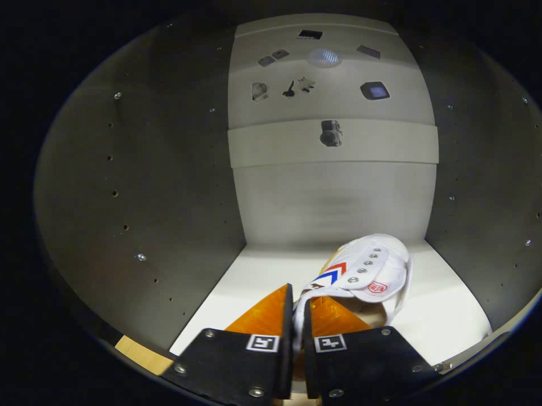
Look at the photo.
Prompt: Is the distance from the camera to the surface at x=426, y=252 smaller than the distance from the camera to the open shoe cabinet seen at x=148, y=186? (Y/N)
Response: N

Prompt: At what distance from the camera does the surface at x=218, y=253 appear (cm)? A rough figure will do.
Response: 24 cm

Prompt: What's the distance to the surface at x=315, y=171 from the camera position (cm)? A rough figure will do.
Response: 26 cm

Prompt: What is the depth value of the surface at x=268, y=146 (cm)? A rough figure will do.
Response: 26 cm

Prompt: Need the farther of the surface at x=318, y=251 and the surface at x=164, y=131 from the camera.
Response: the surface at x=318, y=251

